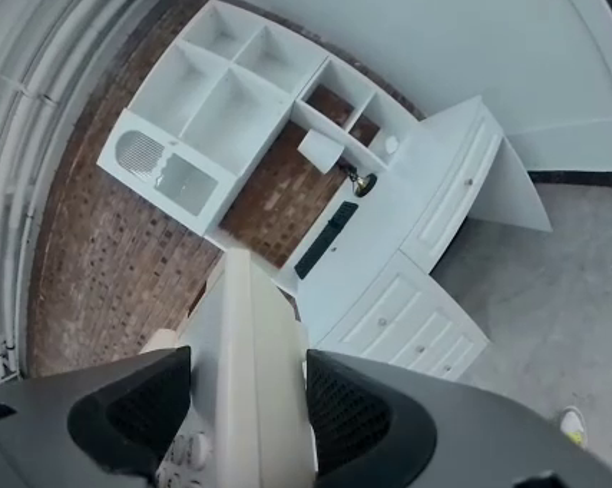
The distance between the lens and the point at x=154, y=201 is 31.1 in.
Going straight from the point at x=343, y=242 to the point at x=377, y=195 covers 9.9 in.
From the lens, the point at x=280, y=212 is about 48.4 in away.
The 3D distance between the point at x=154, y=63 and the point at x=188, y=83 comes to 15.0 in.
